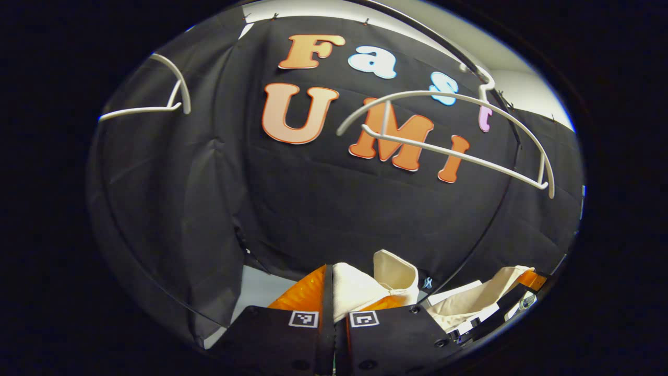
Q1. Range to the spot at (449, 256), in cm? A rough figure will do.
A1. 76

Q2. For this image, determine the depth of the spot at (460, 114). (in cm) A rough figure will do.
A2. 51

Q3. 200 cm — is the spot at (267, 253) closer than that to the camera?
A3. Yes.

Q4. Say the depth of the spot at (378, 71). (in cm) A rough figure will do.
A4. 53

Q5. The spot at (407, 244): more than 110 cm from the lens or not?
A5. No.

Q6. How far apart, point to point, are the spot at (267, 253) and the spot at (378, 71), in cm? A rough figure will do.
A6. 126

